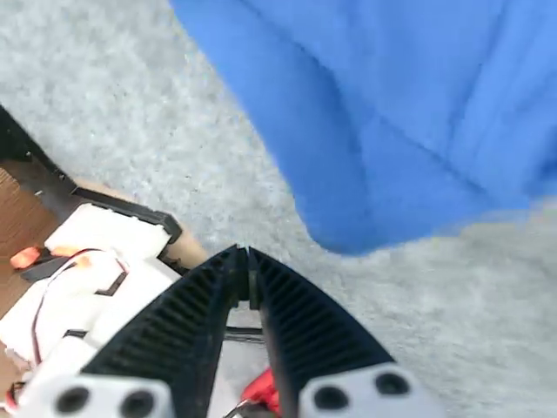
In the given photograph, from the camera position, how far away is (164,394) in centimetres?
7.3

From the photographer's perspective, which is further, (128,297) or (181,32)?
(128,297)

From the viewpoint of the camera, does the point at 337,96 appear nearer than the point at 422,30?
No

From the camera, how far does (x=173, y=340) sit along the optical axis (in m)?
0.090

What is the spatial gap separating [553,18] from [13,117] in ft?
0.722

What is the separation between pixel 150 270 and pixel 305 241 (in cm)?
8.5

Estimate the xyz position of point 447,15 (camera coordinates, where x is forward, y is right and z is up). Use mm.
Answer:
(103, 45, 49)

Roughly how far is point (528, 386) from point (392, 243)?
136 mm

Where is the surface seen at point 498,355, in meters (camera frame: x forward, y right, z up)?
(0.209, 0.119, -0.080)

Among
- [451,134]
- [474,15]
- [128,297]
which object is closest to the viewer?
[474,15]

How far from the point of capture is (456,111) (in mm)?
120

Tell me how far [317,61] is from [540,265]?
11.8 centimetres

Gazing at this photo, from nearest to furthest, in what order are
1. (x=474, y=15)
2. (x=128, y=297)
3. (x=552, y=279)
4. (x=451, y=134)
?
1. (x=474, y=15)
2. (x=451, y=134)
3. (x=552, y=279)
4. (x=128, y=297)

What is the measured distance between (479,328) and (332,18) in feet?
0.545

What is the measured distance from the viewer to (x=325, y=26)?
0.115 metres

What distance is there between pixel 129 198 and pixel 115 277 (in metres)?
0.054

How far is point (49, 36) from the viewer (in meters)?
0.152

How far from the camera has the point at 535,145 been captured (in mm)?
118

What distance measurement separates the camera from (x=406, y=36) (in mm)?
110

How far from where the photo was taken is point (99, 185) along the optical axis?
21.4 cm

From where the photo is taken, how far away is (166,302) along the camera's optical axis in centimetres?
10.1

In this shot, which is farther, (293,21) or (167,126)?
(167,126)

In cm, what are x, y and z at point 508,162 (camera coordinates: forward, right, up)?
(12.4, 7.3, 1.3)
